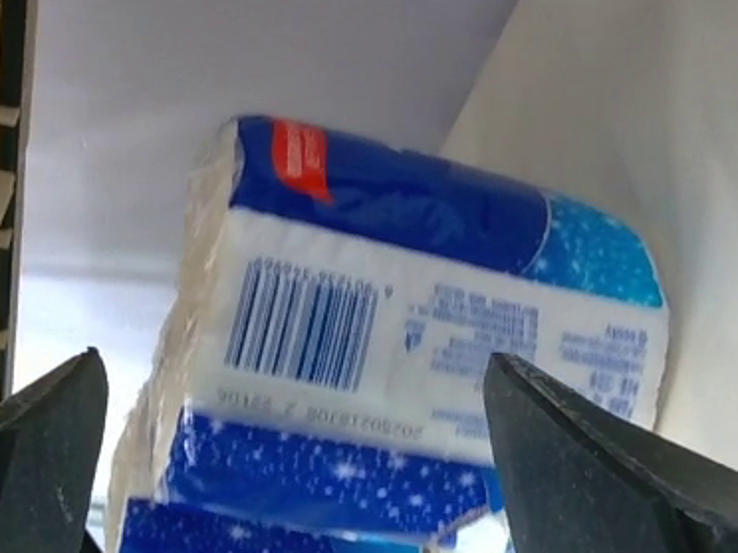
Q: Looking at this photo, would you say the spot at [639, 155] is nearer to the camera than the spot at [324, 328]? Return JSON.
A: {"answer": false}
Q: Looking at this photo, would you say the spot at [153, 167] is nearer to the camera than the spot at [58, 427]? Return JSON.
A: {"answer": false}
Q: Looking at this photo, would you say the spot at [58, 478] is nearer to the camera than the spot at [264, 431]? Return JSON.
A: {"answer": true}
